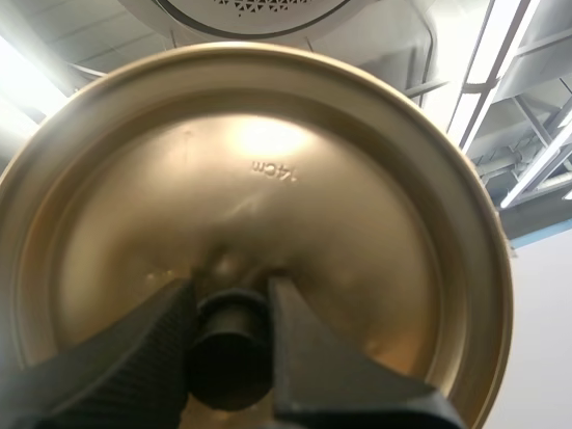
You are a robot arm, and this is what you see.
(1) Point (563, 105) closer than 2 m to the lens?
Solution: No
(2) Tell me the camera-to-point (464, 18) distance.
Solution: ~1.82 m
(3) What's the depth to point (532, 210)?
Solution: ~3.85 m
